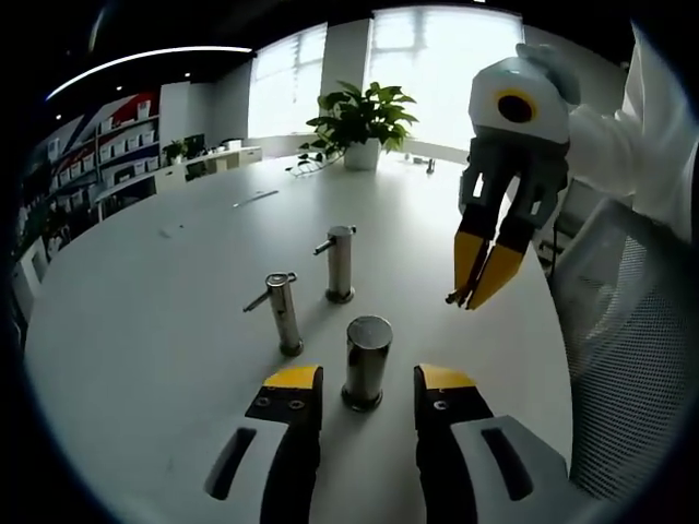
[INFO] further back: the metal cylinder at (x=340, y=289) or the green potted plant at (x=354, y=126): The green potted plant.
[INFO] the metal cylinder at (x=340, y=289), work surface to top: 65 mm.
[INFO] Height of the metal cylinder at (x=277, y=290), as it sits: 64 mm.
